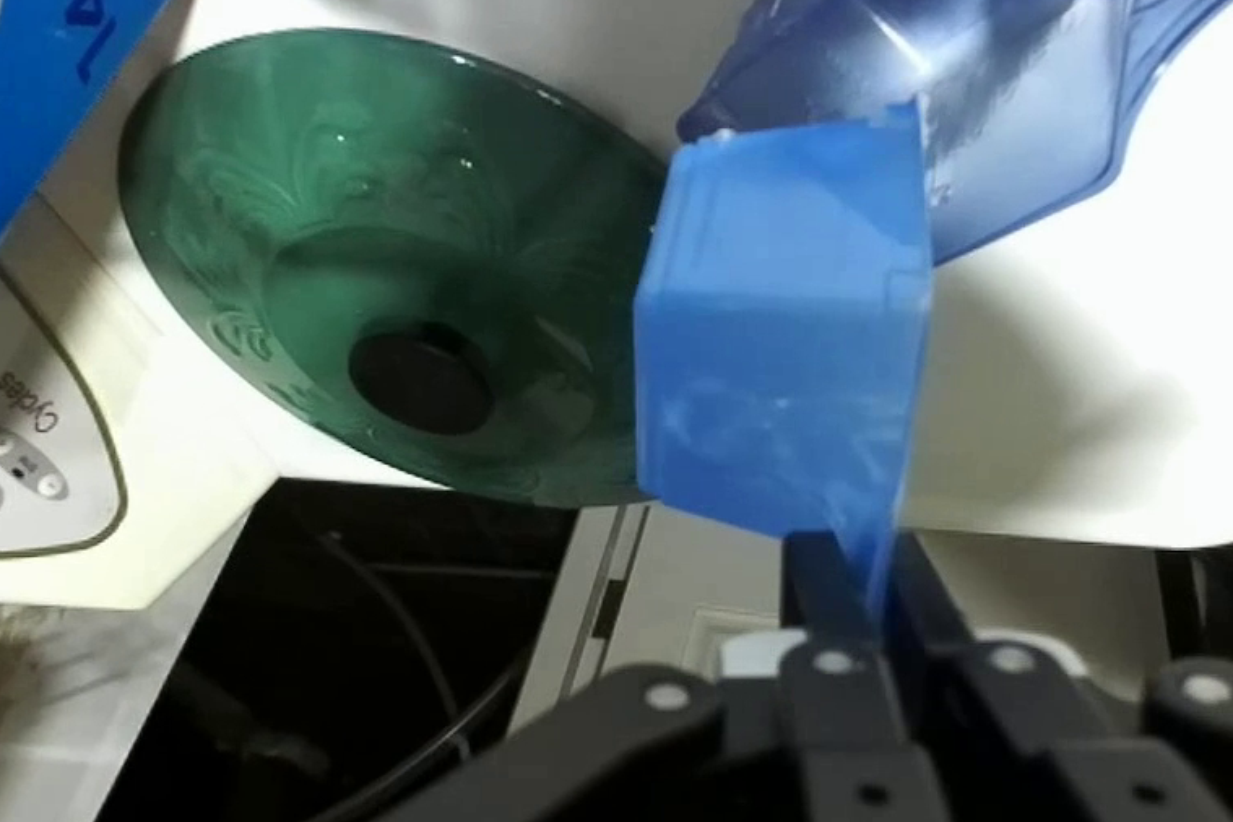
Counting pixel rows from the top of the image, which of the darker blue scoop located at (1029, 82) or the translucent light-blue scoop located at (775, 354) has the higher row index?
The translucent light-blue scoop
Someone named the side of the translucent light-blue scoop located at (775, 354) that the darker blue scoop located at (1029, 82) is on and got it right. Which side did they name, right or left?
Right
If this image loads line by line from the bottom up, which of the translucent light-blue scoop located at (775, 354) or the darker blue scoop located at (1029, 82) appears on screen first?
The translucent light-blue scoop
